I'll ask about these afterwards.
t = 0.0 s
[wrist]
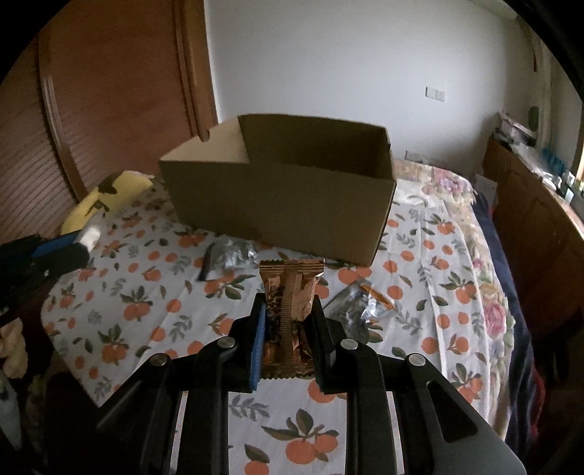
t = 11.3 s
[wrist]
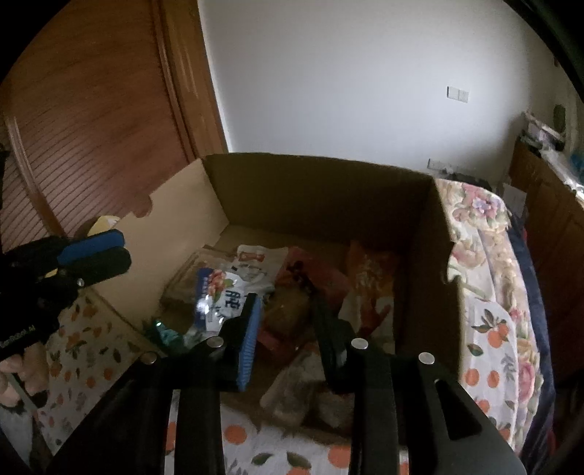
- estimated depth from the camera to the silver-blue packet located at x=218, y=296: 219 mm.
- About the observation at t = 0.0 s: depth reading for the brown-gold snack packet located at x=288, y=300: 109 mm.
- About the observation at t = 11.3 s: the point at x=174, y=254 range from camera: 273 mm.
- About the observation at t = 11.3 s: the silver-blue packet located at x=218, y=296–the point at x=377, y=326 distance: 164 mm.
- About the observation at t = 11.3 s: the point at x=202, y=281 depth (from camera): 221 mm.
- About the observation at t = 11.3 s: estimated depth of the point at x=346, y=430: 138 mm.
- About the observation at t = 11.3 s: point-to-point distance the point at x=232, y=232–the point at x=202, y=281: 142 mm.
